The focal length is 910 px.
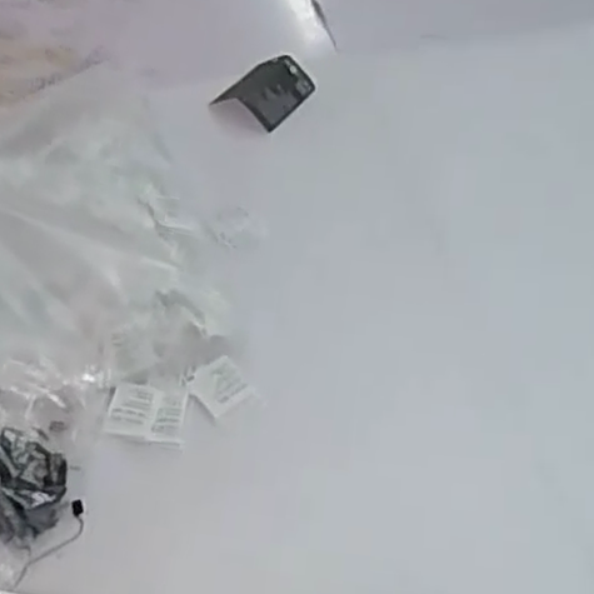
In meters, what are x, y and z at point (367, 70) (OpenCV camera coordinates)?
(0.078, -0.251, 0.991)

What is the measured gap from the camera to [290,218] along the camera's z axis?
2.696 ft

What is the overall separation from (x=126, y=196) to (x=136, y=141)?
0.092 metres

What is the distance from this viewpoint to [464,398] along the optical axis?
28.62 inches

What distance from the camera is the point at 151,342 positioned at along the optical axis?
27.47 inches

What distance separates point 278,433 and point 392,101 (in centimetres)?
42.4

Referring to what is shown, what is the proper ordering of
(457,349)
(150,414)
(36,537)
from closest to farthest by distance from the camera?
(36,537) → (150,414) → (457,349)

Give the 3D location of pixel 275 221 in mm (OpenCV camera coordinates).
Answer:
(-20, -68, 819)

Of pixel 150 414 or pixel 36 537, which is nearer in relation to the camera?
pixel 36 537

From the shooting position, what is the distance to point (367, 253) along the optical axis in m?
0.802

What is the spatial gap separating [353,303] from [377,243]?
0.231 ft

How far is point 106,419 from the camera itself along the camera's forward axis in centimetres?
66.9

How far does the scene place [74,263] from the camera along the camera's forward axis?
69.3 cm

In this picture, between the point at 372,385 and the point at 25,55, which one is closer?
the point at 372,385

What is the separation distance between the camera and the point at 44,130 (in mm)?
803

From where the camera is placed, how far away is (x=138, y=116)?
87.3 centimetres

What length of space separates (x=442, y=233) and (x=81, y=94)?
368 mm

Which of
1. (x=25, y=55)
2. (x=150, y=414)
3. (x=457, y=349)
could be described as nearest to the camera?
(x=150, y=414)

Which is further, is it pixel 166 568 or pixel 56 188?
pixel 56 188

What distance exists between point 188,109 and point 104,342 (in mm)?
318

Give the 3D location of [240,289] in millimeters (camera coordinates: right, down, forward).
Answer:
(-47, -7, 761)

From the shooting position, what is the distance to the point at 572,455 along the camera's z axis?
0.723m

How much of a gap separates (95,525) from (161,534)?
0.148 feet
